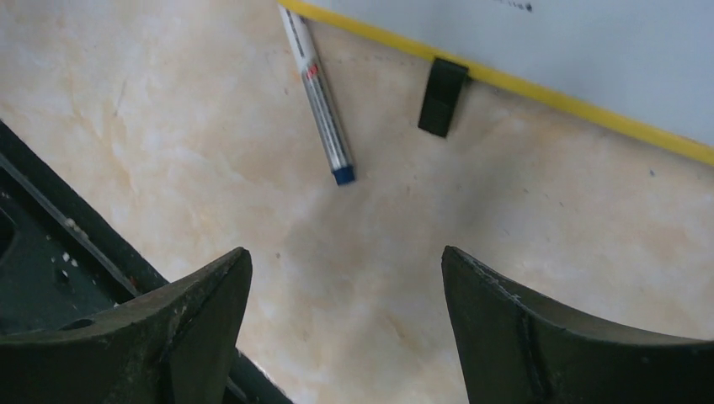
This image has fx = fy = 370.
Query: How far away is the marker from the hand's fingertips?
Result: The fingertips are 0.109 m from the marker.
